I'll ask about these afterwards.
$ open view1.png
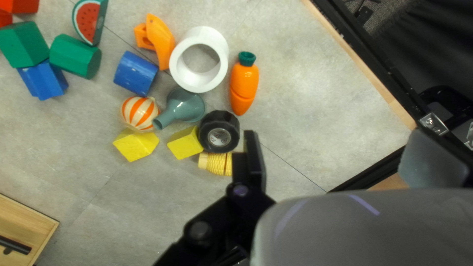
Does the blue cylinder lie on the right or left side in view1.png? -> left
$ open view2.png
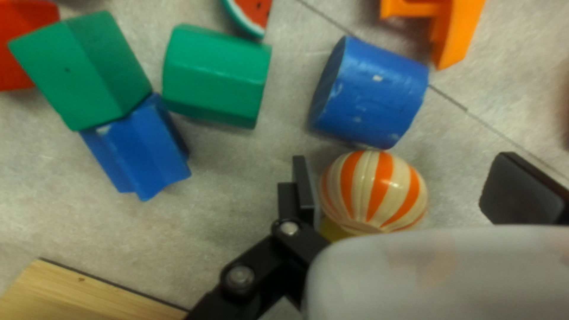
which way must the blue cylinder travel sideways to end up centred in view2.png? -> left
